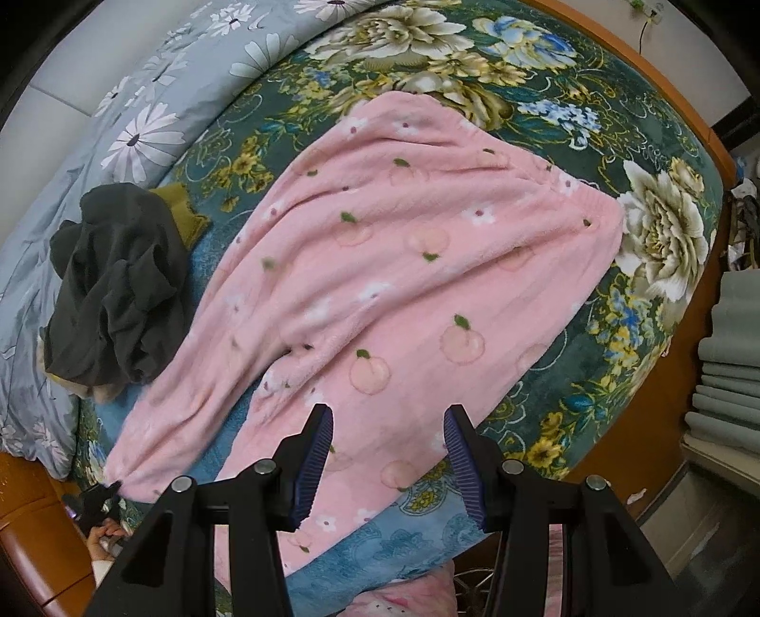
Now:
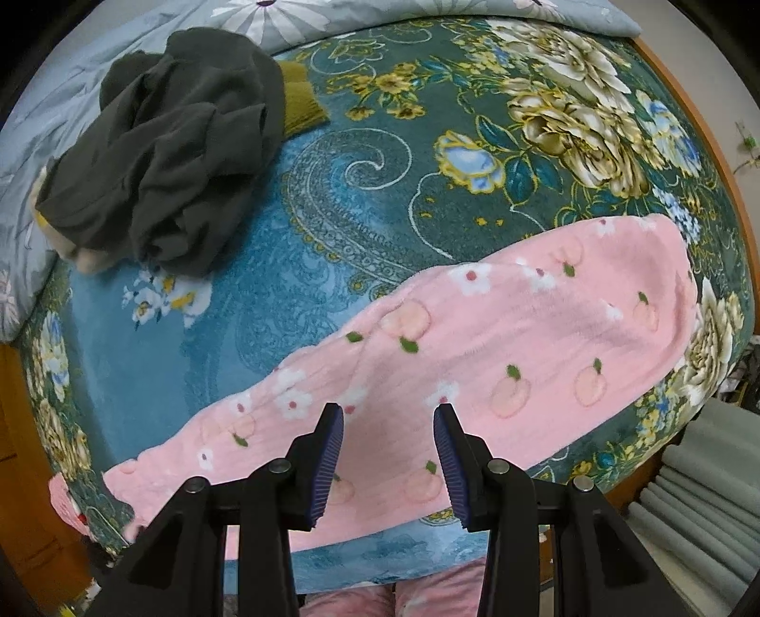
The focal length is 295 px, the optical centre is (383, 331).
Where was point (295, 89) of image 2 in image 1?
[178, 212]
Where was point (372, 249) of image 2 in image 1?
hidden
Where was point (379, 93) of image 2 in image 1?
[237, 178]
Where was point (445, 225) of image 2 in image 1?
hidden
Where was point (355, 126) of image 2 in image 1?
[230, 217]
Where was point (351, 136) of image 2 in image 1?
[230, 227]
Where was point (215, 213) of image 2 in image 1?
[162, 333]
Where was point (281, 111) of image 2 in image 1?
[177, 234]
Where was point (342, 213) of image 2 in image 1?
hidden
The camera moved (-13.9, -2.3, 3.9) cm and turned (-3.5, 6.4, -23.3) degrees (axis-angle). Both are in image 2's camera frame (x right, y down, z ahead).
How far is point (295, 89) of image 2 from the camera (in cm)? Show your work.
Match in image 1: (178, 212)
Lens distortion: too large to triangulate
Estimated depth ≈ 26.0 cm
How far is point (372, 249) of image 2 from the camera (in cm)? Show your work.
Match in image 1: hidden, so can't triangulate
Estimated depth ≈ 29.4 cm
